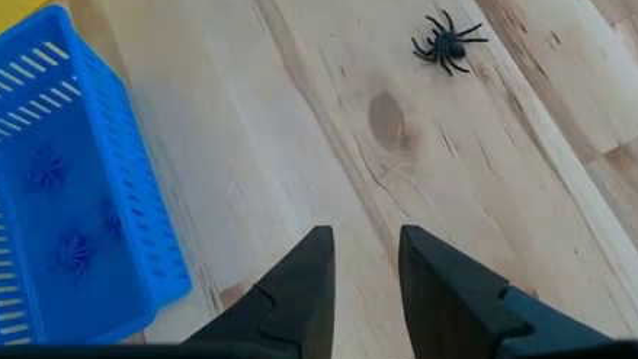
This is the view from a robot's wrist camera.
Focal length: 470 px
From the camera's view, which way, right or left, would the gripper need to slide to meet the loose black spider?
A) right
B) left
A)

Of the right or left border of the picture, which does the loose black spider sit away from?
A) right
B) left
B)

